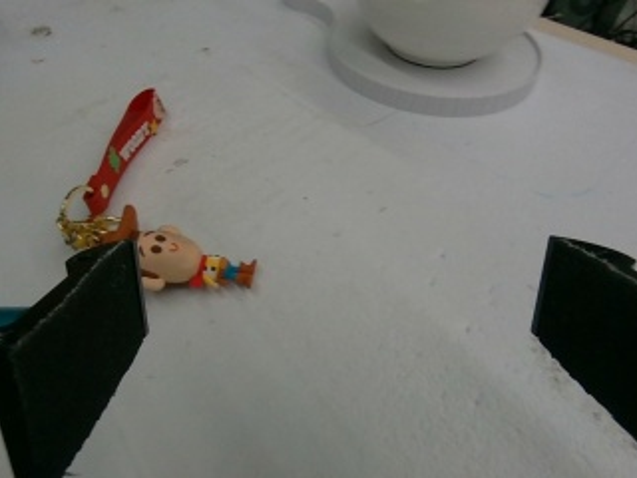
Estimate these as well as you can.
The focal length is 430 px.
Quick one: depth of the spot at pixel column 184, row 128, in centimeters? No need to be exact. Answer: 29
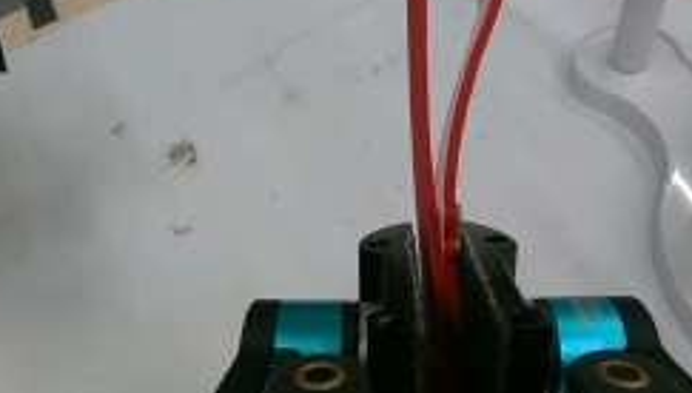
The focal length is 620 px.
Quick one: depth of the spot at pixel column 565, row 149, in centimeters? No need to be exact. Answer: 32
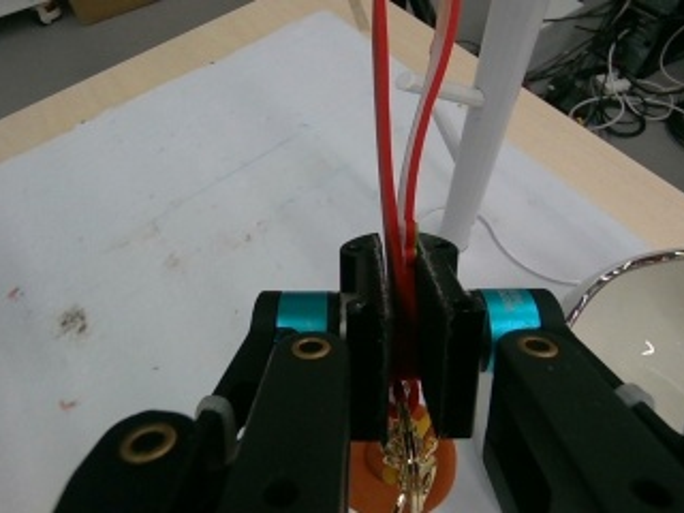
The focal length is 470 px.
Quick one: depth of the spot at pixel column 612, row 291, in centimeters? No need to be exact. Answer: 21
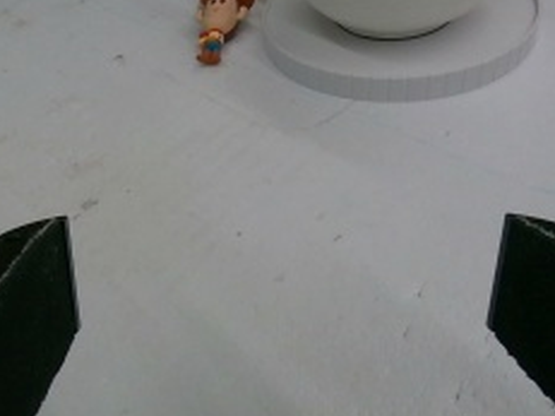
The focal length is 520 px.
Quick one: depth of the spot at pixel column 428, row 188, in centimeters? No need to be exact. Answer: 25
